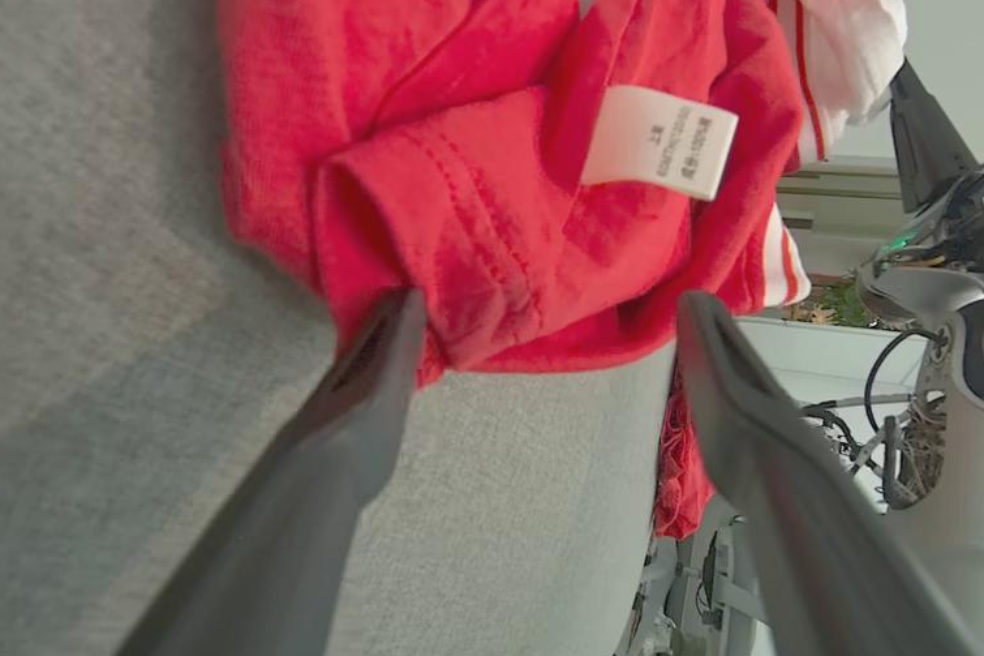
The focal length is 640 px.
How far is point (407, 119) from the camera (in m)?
0.11
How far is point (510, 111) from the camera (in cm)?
12.0
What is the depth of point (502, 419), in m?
0.21
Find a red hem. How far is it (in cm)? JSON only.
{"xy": [475, 258], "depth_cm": 10.3}
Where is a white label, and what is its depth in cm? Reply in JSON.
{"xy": [658, 141], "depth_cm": 12.8}
